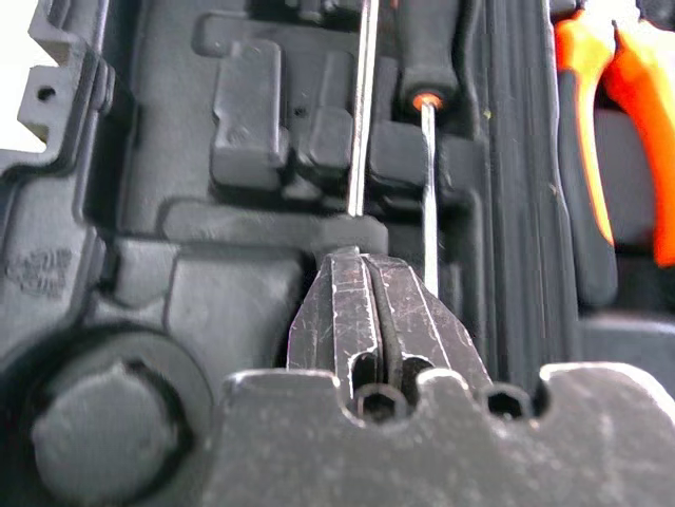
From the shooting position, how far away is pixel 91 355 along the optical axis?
4.13 inches

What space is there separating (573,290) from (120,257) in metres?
0.124

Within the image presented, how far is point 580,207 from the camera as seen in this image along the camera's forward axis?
0.124m

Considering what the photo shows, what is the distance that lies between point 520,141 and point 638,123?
0.055 meters

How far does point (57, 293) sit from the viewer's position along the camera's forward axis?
104 millimetres

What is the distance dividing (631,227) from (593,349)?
48 mm

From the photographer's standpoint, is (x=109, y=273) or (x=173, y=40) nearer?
(x=109, y=273)

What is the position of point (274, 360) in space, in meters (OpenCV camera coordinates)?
(-0.014, 0.028, 0.103)

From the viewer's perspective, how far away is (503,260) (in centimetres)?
12.0

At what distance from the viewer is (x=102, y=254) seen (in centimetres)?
10.9

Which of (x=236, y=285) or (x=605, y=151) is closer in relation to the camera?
(x=236, y=285)

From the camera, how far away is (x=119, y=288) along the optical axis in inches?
4.36

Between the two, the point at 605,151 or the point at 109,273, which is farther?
the point at 605,151

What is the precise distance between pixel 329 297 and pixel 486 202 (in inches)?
2.91

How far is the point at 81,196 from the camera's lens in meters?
0.111

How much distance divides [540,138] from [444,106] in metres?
0.032

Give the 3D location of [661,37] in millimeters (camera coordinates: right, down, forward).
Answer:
(117, -74, 145)

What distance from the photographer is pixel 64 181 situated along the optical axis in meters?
0.112

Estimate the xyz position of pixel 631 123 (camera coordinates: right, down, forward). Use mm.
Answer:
(109, -45, 148)

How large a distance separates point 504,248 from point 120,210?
11.4 centimetres

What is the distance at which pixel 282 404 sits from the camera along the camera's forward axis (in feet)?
0.160
